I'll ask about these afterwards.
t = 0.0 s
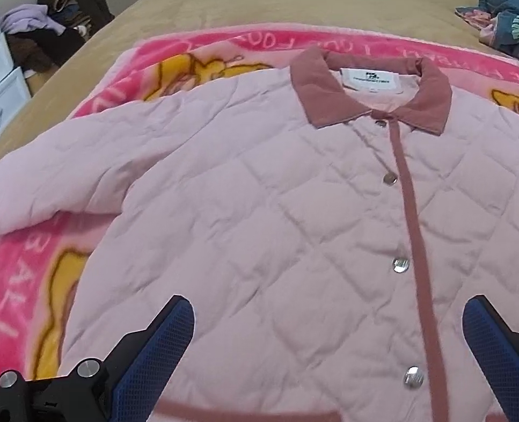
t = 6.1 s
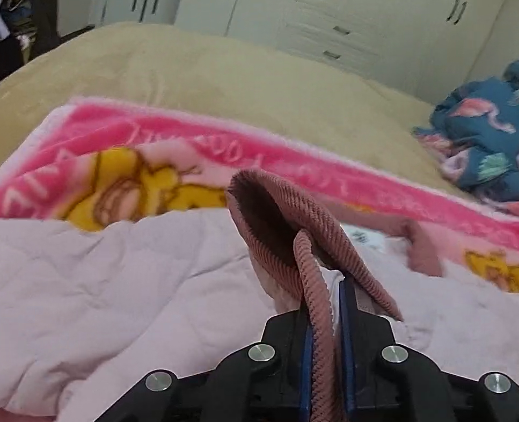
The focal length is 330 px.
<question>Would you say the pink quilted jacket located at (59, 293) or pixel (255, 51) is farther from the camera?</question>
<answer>pixel (255, 51)</answer>
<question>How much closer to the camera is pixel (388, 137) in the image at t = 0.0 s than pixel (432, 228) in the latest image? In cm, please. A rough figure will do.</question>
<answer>15 centimeters</answer>
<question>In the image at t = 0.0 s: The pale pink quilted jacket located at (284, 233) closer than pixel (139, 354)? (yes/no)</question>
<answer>no</answer>
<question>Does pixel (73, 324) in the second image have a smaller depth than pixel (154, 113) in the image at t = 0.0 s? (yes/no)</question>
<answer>yes</answer>
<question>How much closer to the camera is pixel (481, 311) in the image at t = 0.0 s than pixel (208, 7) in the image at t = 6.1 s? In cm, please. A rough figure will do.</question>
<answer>195 centimeters</answer>
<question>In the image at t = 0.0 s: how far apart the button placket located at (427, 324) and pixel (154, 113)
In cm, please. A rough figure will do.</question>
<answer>39 centimeters</answer>
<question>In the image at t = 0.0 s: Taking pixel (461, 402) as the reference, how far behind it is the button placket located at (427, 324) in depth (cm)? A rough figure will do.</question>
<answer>5 centimeters</answer>
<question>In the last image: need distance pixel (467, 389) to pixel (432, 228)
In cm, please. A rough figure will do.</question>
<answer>52 centimeters</answer>
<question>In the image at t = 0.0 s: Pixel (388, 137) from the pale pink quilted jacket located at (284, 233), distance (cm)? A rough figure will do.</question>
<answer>18 centimeters</answer>
